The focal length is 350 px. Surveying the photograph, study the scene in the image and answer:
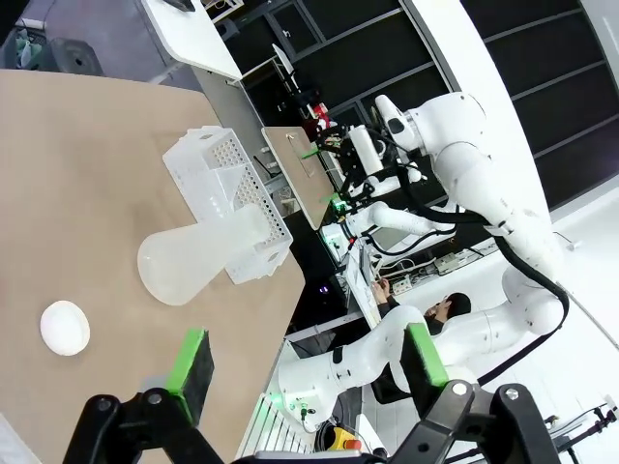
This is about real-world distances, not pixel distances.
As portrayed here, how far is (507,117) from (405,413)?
3.671m

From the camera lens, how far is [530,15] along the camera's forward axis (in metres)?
3.190

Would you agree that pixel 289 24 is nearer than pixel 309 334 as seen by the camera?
No

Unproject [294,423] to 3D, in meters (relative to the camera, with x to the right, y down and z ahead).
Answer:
(-0.034, 0.466, 0.802)

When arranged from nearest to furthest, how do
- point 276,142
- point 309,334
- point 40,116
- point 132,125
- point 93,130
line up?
point 40,116, point 93,130, point 132,125, point 276,142, point 309,334

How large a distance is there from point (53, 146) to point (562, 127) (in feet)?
17.287

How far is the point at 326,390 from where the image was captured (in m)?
0.804

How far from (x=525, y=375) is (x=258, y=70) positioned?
14.900ft

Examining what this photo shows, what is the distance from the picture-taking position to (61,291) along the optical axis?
0.289 metres

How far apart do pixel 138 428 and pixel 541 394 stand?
3157 mm

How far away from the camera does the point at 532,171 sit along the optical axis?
157.23 inches

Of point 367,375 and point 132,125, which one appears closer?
point 132,125

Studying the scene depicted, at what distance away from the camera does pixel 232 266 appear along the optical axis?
60.9 centimetres

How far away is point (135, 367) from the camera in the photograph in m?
0.338

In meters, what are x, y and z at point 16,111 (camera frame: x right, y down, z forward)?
(-0.343, -0.151, 0.289)

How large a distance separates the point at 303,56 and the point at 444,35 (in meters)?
1.814

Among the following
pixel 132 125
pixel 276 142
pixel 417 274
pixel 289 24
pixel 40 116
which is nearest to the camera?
pixel 40 116

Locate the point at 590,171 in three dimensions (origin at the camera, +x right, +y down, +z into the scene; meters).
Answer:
(4.131, -0.992, 3.866)

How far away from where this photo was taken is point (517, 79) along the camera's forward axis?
3.594m

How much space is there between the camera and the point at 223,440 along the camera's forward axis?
0.405m

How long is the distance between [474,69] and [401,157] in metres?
4.081

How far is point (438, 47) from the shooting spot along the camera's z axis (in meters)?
3.607

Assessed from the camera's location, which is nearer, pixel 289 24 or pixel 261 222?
pixel 261 222
